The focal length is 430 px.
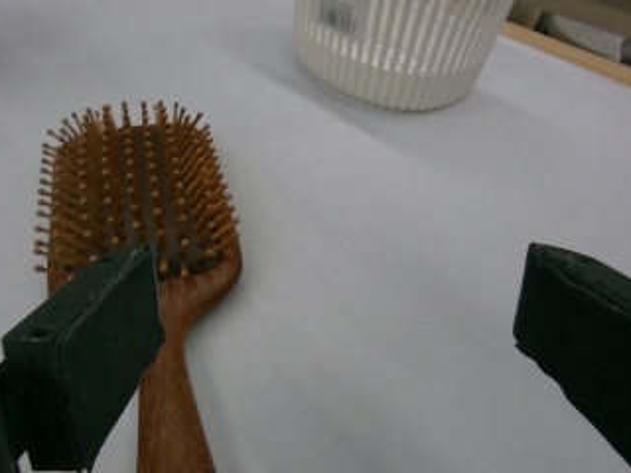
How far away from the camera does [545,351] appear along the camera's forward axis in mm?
87

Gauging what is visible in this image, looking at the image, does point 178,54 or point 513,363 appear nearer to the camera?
point 513,363

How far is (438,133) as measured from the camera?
29.4 centimetres

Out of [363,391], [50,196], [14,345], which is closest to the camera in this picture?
[14,345]

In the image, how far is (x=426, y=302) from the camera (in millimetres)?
202

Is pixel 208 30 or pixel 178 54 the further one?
pixel 208 30

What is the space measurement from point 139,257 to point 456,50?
0.26m

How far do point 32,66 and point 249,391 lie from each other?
11.55 inches

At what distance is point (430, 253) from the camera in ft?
0.73

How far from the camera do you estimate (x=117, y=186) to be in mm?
205

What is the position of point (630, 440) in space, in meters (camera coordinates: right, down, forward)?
(0.051, 0.033, 0.071)

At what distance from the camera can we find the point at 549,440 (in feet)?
0.54

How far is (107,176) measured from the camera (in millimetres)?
206

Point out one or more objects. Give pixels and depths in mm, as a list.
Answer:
- handle (174, 405): 148 mm

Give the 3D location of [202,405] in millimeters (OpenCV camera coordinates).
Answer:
(-43, 64, 161)

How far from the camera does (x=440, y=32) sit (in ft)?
0.86

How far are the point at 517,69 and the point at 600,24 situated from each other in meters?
1.15
